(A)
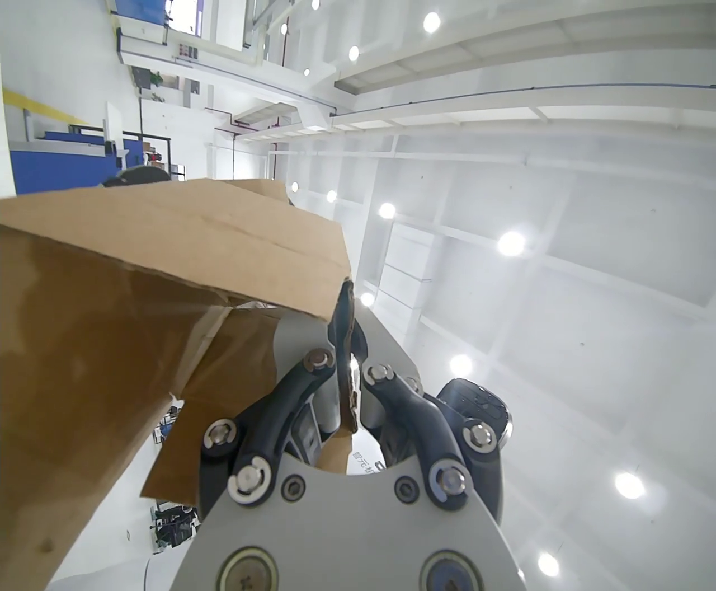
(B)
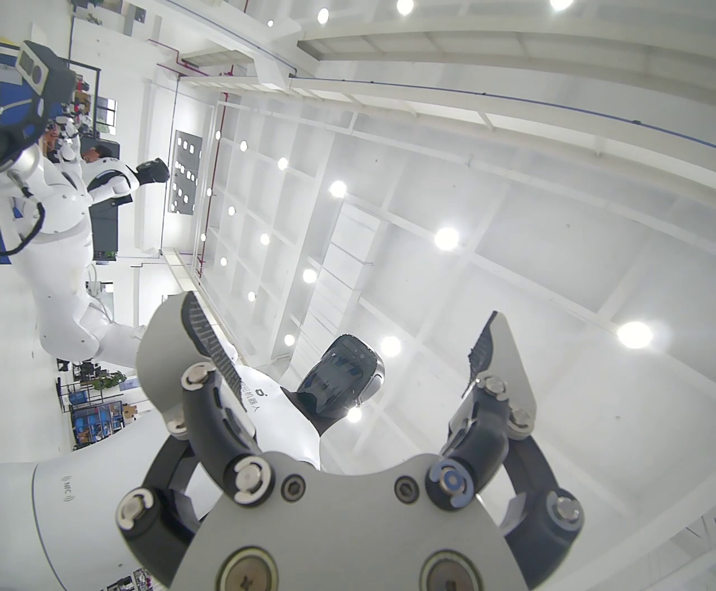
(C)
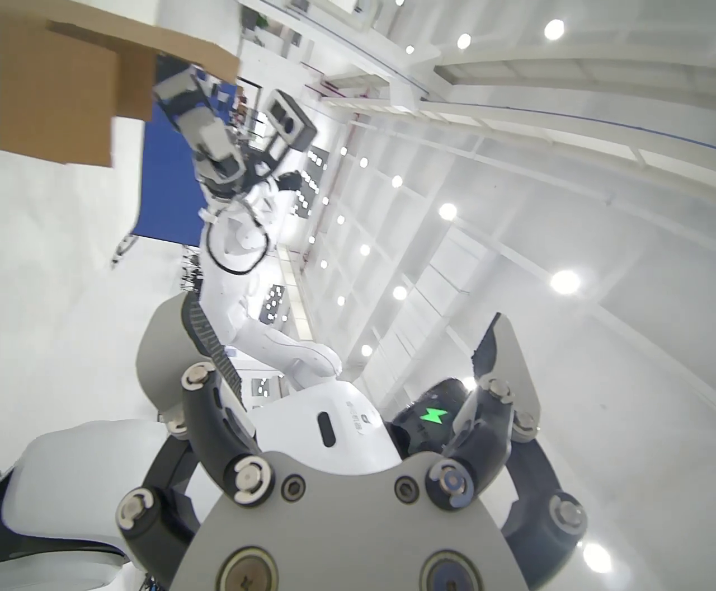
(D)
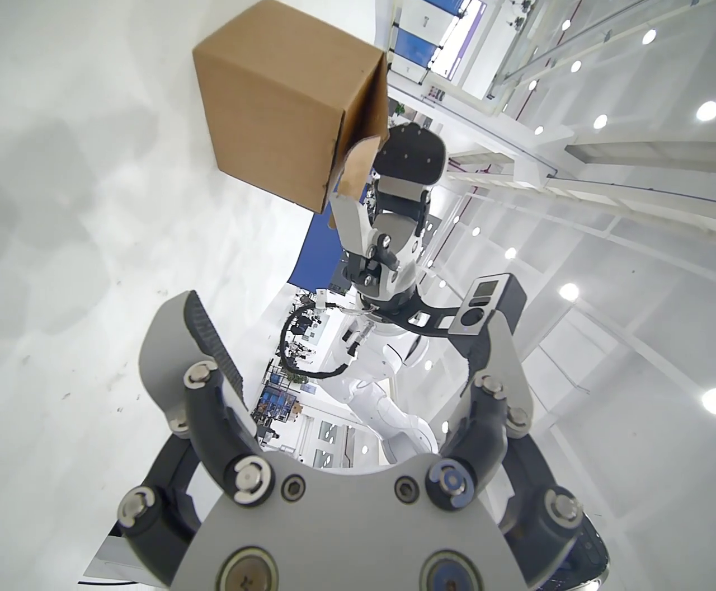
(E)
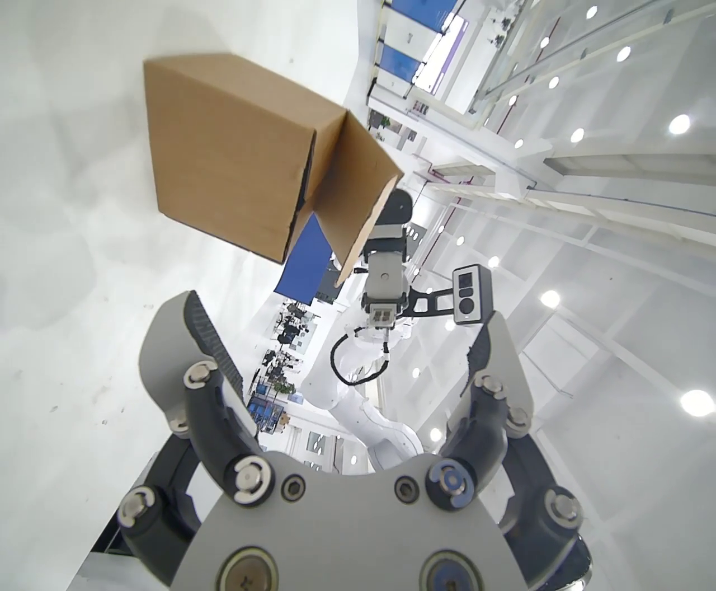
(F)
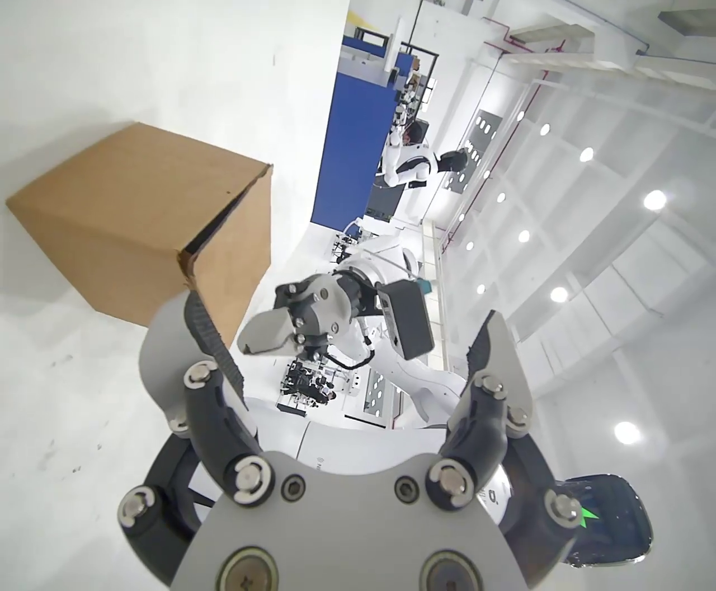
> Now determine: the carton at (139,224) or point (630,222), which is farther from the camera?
point (630,222)
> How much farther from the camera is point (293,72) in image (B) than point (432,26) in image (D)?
12.0 ft
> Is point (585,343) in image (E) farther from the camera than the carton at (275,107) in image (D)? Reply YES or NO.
YES
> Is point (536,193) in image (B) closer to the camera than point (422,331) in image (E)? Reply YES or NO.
YES
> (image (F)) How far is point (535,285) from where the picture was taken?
24.9 ft
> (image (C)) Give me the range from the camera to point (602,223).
19.1 ft
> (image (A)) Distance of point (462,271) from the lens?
26.4 ft
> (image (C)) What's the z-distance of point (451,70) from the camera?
24.5 ft
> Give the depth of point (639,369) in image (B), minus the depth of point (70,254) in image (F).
17.1 ft
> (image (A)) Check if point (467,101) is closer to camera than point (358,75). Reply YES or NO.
YES
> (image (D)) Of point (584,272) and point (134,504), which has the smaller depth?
point (134,504)
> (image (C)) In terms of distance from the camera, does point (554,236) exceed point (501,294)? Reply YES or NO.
NO
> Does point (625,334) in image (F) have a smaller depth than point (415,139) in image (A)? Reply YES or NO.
YES
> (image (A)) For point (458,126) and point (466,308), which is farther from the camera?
point (466,308)
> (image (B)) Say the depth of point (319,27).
22.9 ft
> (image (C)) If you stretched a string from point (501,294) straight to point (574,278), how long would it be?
6.0 ft
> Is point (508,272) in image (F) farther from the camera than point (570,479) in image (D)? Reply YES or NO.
YES
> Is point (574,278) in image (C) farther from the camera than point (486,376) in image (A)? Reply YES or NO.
NO
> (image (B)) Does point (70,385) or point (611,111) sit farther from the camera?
point (70,385)
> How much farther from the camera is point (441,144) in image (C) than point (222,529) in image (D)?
29.0 ft
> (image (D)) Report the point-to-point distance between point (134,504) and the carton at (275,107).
0.6 ft
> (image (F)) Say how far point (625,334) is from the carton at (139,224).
30.0 ft
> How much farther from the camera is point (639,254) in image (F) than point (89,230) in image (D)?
19.5 ft
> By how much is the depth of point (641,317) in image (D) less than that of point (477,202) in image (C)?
7.8 ft
